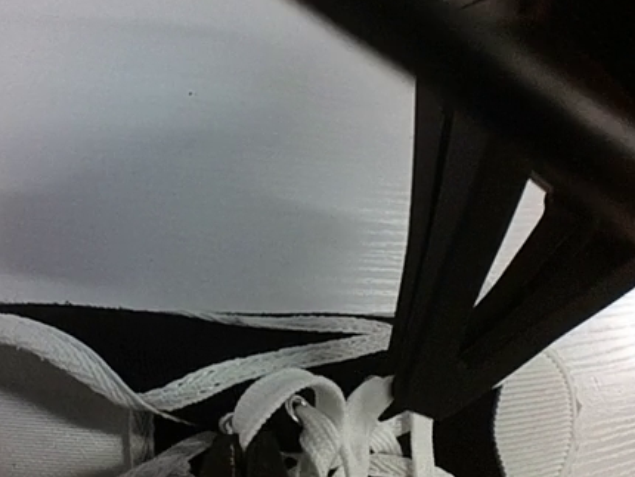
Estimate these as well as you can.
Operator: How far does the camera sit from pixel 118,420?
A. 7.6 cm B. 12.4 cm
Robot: B
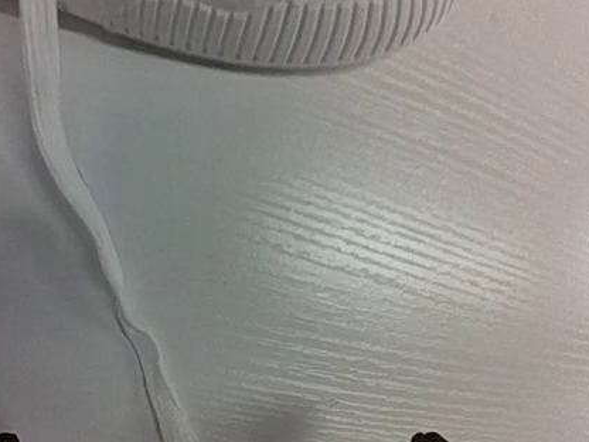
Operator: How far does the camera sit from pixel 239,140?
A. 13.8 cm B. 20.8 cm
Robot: A
